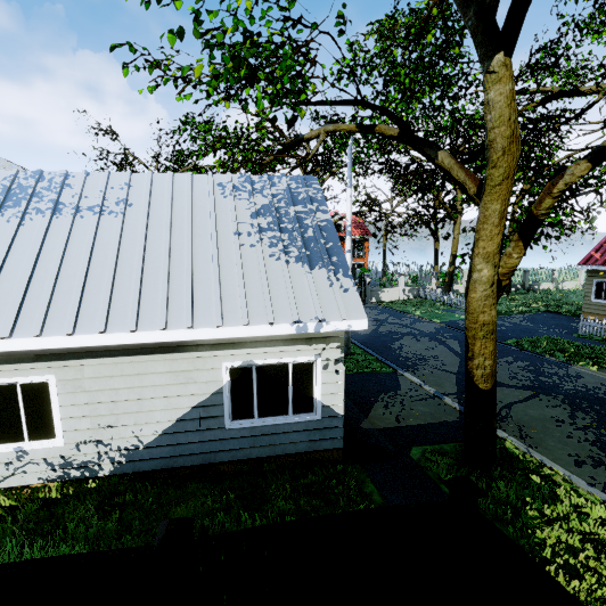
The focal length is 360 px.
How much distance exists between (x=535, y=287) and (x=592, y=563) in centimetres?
3764

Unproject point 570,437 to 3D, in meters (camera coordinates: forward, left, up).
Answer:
(9.47, -6.66, -3.40)

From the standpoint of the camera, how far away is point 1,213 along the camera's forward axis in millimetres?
7326

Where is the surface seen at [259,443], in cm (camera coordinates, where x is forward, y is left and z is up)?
(743, 92, -293)

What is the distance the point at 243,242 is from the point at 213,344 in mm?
2393

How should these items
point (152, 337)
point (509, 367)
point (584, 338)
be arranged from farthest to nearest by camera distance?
point (584, 338) > point (509, 367) > point (152, 337)

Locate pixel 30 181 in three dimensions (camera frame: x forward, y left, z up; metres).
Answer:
(8.09, 6.28, 2.78)

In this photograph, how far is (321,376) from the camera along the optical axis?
7.58m

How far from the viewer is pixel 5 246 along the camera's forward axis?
265 inches

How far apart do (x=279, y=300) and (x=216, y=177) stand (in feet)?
13.9

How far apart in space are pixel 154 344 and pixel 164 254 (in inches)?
73.5

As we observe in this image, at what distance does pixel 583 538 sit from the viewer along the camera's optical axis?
6.10 meters

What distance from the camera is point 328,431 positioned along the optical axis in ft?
25.6

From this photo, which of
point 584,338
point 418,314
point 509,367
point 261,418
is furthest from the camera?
point 418,314

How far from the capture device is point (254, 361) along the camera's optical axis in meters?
7.17

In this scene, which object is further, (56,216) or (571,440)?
(571,440)

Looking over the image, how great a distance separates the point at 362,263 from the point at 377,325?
25008 millimetres

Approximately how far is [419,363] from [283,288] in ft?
33.3

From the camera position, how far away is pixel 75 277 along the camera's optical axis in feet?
21.7

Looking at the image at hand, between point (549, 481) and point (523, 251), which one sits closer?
point (523, 251)

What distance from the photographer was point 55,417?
21.0 ft

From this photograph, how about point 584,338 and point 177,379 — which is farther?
point 584,338

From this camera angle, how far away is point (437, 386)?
1295 cm
